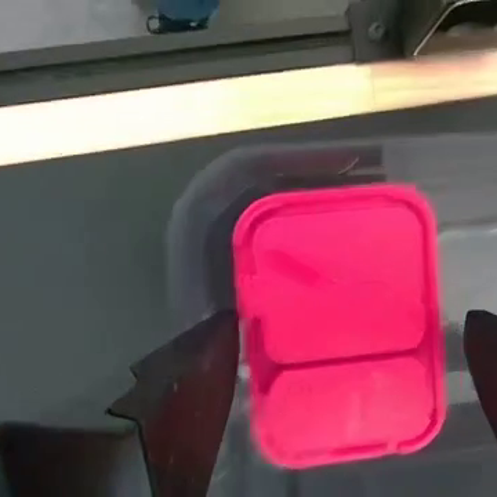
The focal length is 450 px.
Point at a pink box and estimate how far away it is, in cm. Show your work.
Pixel: (338, 318)
Endpoints: (330, 188), (351, 460)
Size in pixels = √((351 − 330)² + (460 − 188)²) = 273 px
Physical size ≈ 6.7 cm
Distance = focal length × physical size / size in pixels = 450 × 6.7 / 273 = 11.0 cm
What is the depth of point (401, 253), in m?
0.111
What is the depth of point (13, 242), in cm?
17.4
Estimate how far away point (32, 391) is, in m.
0.181
